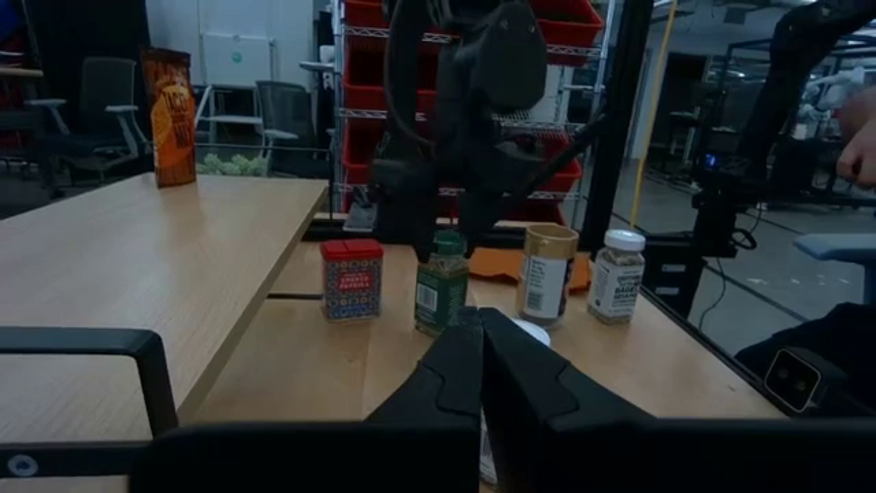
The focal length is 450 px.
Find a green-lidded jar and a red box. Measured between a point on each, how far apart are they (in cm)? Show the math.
Green-lidded jar: at (442, 274), depth ≈ 45.7 cm
Red box: at (351, 255), depth ≈ 47.9 cm
Gap across the image ≈ 10.1 cm
Depth gap = 47.9 − 45.7 = 2.2 cm
Straight-line distance = √(gap across the image² + depth gap²) = √(10.1² + 2.2²) = 10.3 cm
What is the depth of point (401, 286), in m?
0.604
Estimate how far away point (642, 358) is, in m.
0.475
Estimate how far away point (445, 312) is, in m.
0.470
